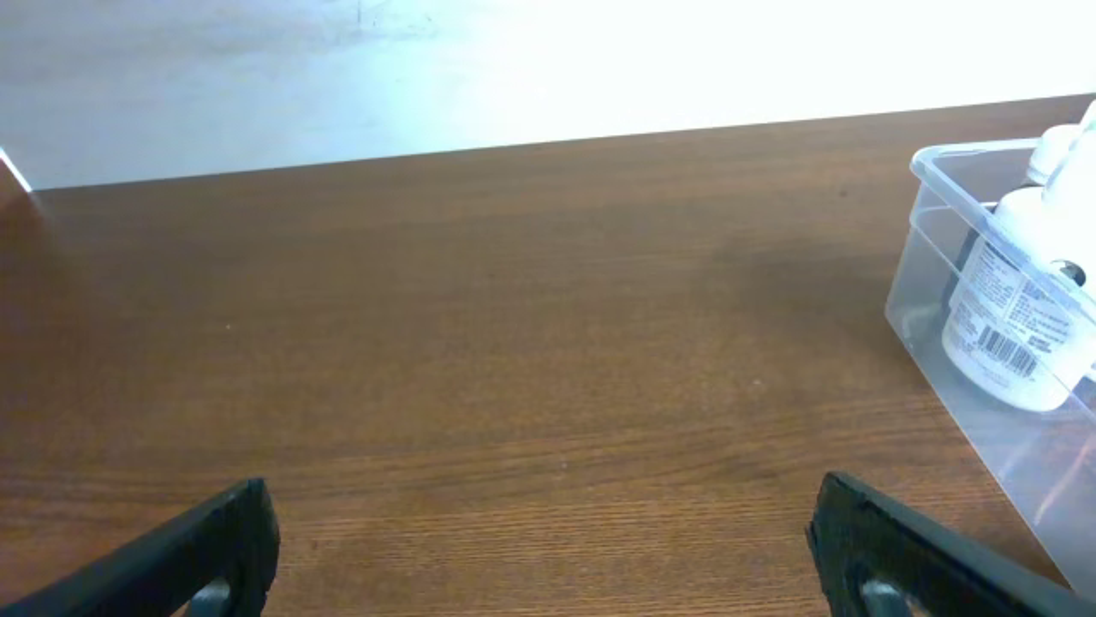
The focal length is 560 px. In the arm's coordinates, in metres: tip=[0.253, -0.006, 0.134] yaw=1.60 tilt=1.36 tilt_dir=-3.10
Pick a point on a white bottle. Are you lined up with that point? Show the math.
White bottle: at (1018, 341)
Going straight down, the gripper lands: below the image
Error right in the image ≈ 0.195 m
Error up in the image ≈ 0.122 m
Image right, in the arm's axes = (cos(yaw), sin(yaw)) = (cos(1.60), sin(1.60)) = (-0.029, 1.000)
Image up, in the arm's axes = (-sin(yaw), cos(yaw)) = (-1.000, -0.029)
Move = error right × image right + error up × image up = 0.195 × (-0.029, 1.000) + 0.122 × (-1.000, -0.029) = (-0.128, 0.191) m
Goal = tip + move = (0.253, -0.006) + (-0.128, 0.191) = (0.125, 0.185) m
Length of the move = √((-0.128)² + 0.191²) = 0.230 m
Lined up (within 0.02 m)? 0.230 ≥ 0.02, so no
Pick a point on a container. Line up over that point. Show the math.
Container: at (1033, 446)
Going straight down, the gripper lands: below the image
Error right in the image ≈ 0.193 m
Error up in the image ≈ 0.090 m
Image right, in the arm's axes = (cos(yaw), sin(yaw)) = (cos(1.60), sin(1.60)) = (-0.029, 1.000)
Image up, in the arm's axes = (-sin(yaw), cos(yaw)) = (-1.000, -0.029)
Move = error right × image right + error up × image up = 0.193 × (-0.029, 1.000) + 0.090 × (-1.000, -0.029) = (-0.096, 0.190) m
Goal = tip + move = (0.253, -0.006) + (-0.096, 0.190) = (0.157, 0.184) m
Length of the move = √((-0.096)² + 0.190²) = 0.213 m
Lined up already (within 0.02 m)? 0.213 ≥ 0.02, so no
